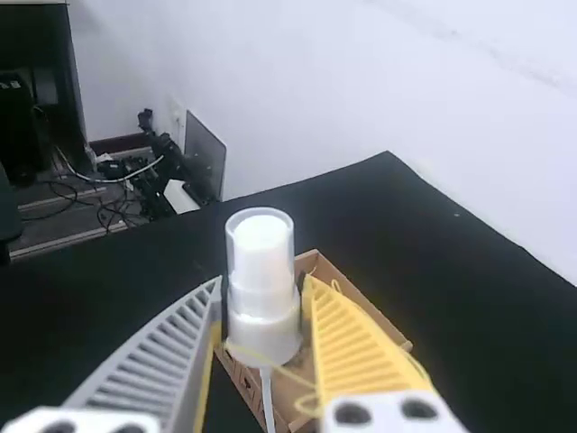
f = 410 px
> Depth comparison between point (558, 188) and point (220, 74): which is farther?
Point (220, 74).
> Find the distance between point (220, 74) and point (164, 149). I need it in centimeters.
46.0 centimeters.
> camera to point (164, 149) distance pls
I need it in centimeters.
157.4 centimeters.
